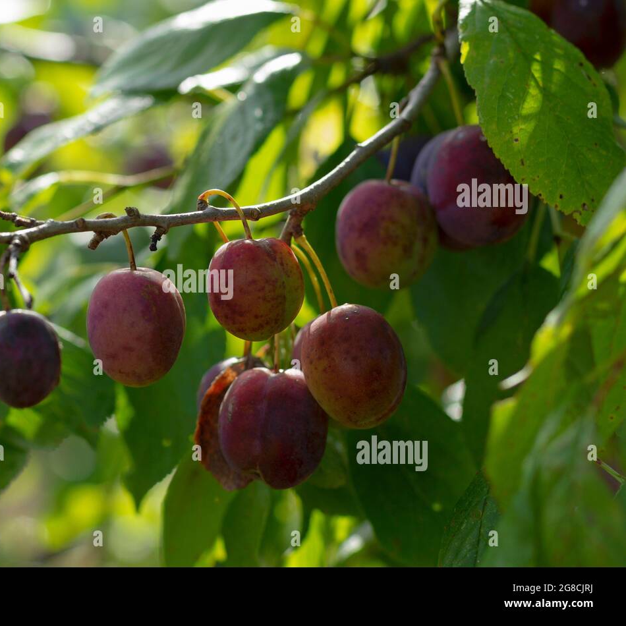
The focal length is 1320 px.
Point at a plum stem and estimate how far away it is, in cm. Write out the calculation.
Position in the image: (318, 266)
Opposite edges: (300, 233), (337, 305)
Apparent size = √((337 − 300)² + (305 − 233)²) = 81 px
Real size ≈ 2.5 cm
Distance = focal length × real size / apparent size = 1320 × 2.5 / 81 = 40.7 cm
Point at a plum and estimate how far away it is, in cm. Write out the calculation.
Position in the image: (354, 366)
Opposite edges: (335, 308), (374, 426)
Apparent size = √((374 − 335)² + (426 − 308)²) = 124 px
Real size ≈ 3.8 cm
Distance = focal length × real size / apparent size = 1320 × 3.8 / 124 = 40.5 cm
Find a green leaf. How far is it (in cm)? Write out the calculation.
Position in the image: (234, 134)
Opposite edges: (169, 248), (296, 52)
Apparent size = √((296 − 169)² + (248 − 52)²) = 234 px
Real size ≈ 8.9 cm
Distance = focal length × real size / apparent size = 1320 × 8.9 / 234 = 50.2 cm
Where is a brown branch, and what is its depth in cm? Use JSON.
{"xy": [215, 212], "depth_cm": 38.3}
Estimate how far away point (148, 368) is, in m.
0.406
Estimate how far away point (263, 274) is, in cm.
39.5
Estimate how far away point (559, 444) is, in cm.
33.4
